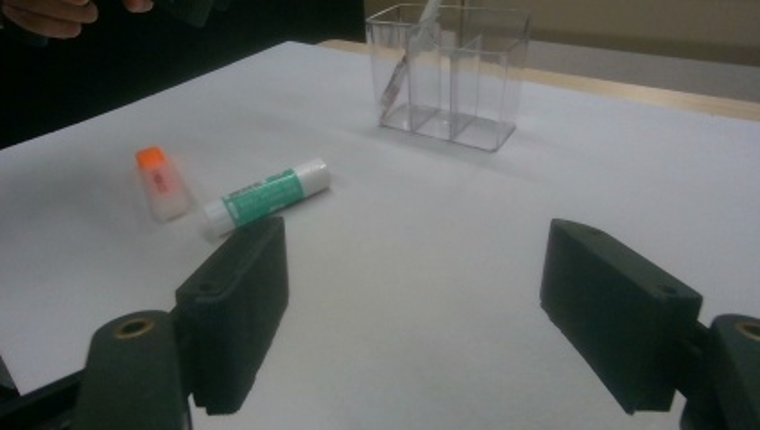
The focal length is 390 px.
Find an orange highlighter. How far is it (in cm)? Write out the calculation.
Pixel: (162, 183)
Endpoints: (145, 188), (180, 176)
Apparent size = √((180 − 145)² + (188 − 176)²) = 37 px
Actual size ≈ 3.0 cm
Distance = focal length × actual size ÷ apparent size = 390 × 3.0 ÷ 37 = 31.6 cm
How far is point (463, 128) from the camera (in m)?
0.344
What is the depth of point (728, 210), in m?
0.264
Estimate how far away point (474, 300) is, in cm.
22.6
